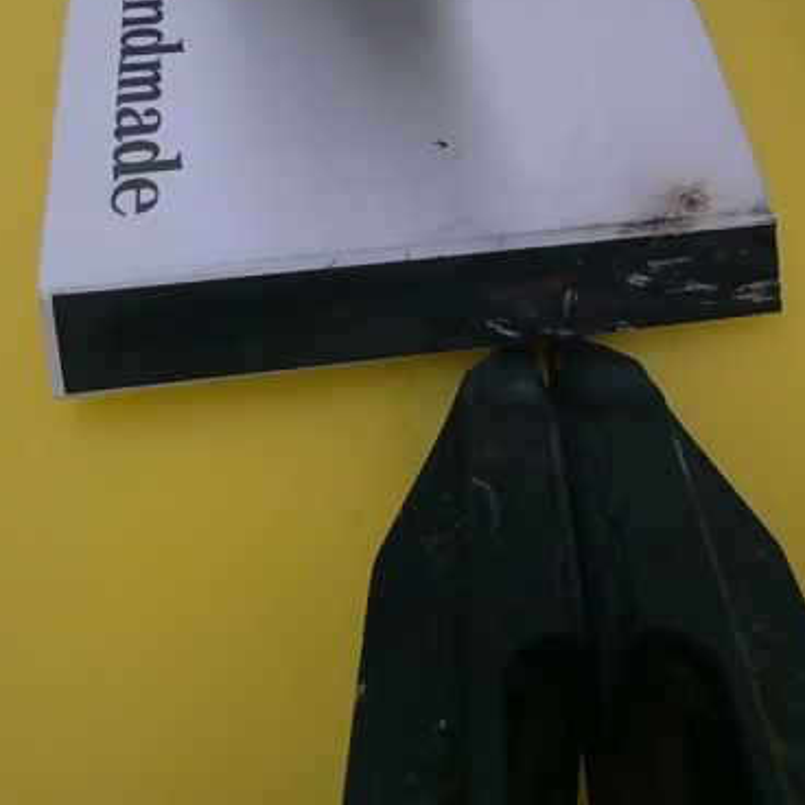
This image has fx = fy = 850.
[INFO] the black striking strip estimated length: 83 millimetres
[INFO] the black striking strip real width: 11 millimetres
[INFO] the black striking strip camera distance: 98 millimetres
